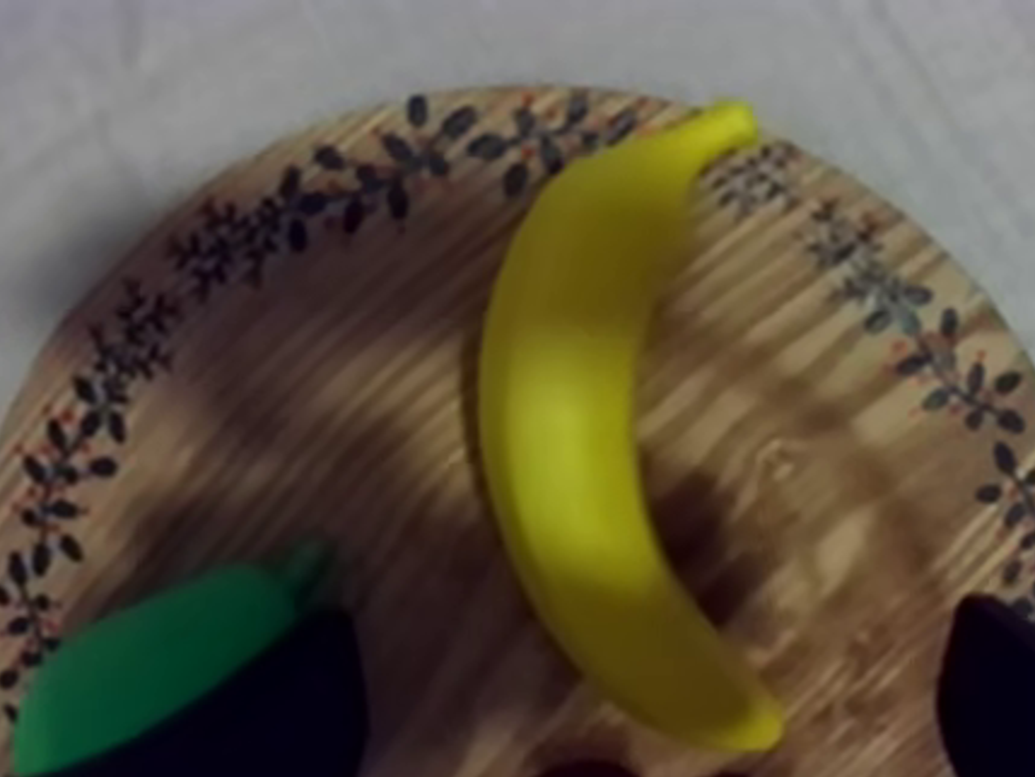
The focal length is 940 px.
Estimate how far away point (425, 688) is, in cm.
23.5
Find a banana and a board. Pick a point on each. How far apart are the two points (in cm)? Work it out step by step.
Banana: at (580, 459), depth ~ 19.8 cm
Board: at (867, 483), depth ~ 24.5 cm
Offset across the image ~ 7.4 cm
Depth offset = 24.5 - 19.8 = 4.7 cm
Straight-line distance = sqrt(offset across the image**2 + depth offset**2) = sqrt(7.4**2 + 4.7**2) = 8.8 cm
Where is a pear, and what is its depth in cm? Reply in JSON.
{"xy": [155, 679], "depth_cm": 17.7}
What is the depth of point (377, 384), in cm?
22.1
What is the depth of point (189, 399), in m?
0.209
